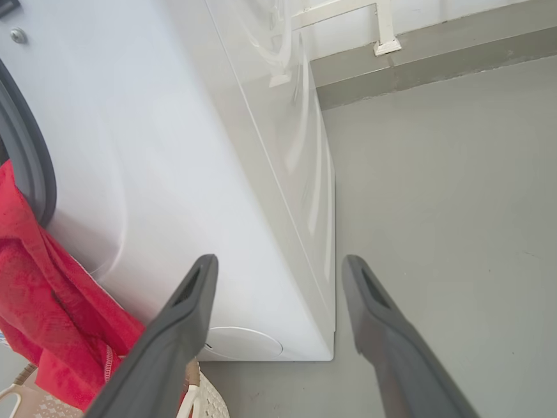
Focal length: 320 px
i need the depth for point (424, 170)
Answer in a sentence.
Point (424, 170) appears at a camera distance of 67.5 cm.
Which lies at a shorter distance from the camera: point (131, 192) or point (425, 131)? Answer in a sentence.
For point (131, 192) versus point (425, 131), closer to the camera is point (131, 192).
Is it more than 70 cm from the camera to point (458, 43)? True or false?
True
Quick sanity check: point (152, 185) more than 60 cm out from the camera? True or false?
False
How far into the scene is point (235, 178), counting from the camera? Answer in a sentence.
From the lens, point (235, 178) is about 21.6 cm away.
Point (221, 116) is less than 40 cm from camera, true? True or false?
True
